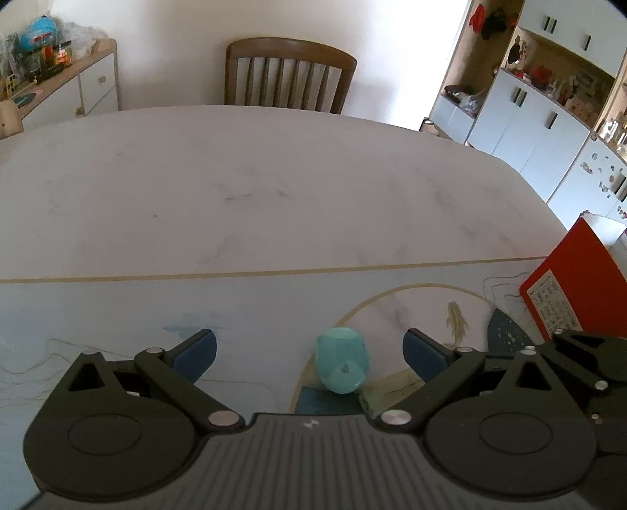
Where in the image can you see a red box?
(576, 286)

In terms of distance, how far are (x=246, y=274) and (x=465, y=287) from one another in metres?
0.189

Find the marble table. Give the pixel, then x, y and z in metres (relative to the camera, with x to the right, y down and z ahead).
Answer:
[274, 177], at (-0.034, -0.085, 0.283)

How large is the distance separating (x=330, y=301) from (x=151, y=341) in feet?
0.401

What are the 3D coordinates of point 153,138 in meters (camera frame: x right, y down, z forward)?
(-0.188, -0.149, 0.295)

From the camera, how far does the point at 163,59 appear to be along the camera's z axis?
0.736 m

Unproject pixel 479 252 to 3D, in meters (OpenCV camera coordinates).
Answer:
(0.181, -0.011, 0.277)

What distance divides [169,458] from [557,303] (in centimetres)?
30.7

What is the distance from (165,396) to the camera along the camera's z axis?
2.66 inches

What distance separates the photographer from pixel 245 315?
0.183 meters

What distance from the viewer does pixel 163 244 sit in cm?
20.5

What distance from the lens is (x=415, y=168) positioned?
1.180 feet

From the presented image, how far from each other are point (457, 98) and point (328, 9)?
2.179 meters

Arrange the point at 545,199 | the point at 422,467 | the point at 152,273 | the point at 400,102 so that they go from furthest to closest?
the point at 545,199 > the point at 400,102 > the point at 152,273 > the point at 422,467

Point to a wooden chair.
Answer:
(291, 50)

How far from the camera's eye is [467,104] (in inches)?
83.59

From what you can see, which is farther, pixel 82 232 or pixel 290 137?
pixel 290 137

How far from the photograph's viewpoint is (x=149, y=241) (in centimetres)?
20.3

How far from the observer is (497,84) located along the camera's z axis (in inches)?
67.66

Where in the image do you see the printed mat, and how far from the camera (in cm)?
(118, 314), 16.2 cm
